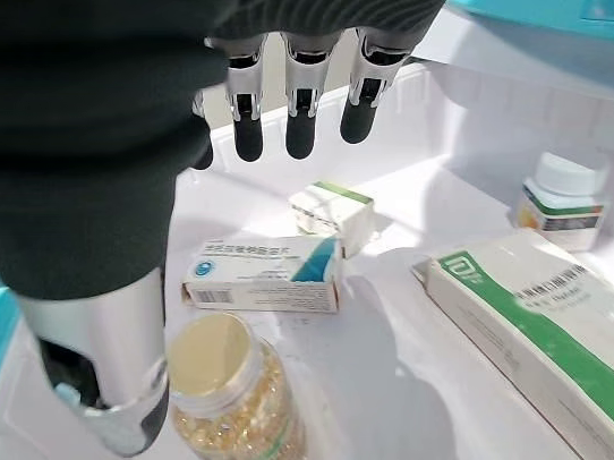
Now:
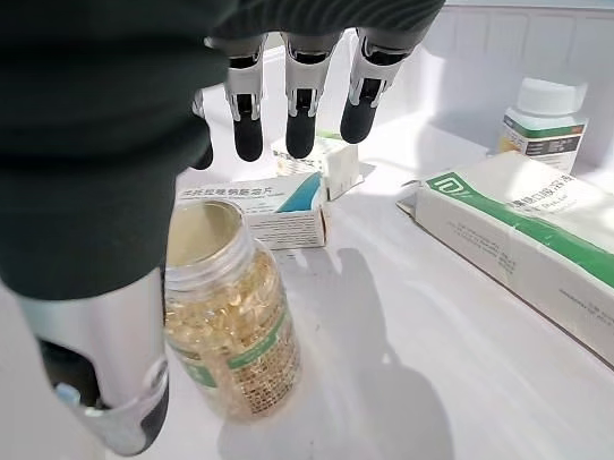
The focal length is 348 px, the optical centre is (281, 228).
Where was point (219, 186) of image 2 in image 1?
[239, 242]
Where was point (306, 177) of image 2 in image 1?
[321, 240]
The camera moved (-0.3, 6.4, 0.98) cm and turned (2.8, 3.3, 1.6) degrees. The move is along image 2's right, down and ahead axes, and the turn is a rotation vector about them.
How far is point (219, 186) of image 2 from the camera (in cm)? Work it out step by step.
Same point in image 1: (239, 242)
Lens distortion: small
Corrected for the turn = (239, 242) rotated by (-2.8, -3.3, -1.6) degrees = (219, 261)
Parallax in y = 261 - 186 = 75 px
Pixels from centre = 261 - 228 = 33 px
Depth = (focal length · move down - pixels from centre · move ahead) / parallax = (348 · 6.4 - 33 · 0.98) / 75 = (2227.2 - 32.34) / 75 = 2194.86 / 75 = 29.3 cm
